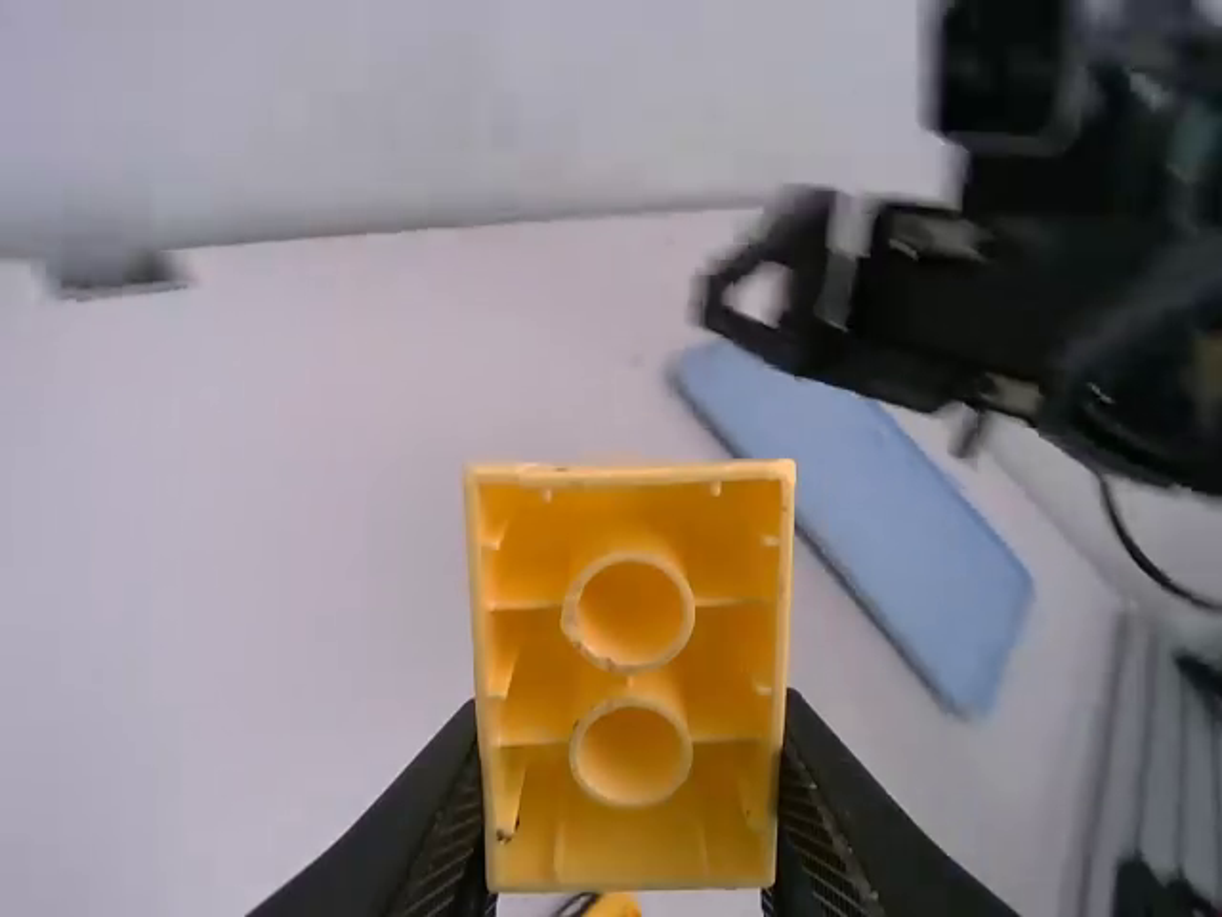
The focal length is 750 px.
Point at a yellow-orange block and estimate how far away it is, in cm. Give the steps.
Position in the image: (631, 677)
Endpoints: (475, 679), (788, 674)
Size in the image = √((788 − 475)² + (679 − 674)²) = 313 px
Real size ≈ 3.3 cm
Distance = focal length × real size / size in the image = 750 × 3.3 / 313 = 7.9 cm
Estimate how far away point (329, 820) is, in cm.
30.4
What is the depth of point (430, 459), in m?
0.45
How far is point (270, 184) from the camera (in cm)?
47.3
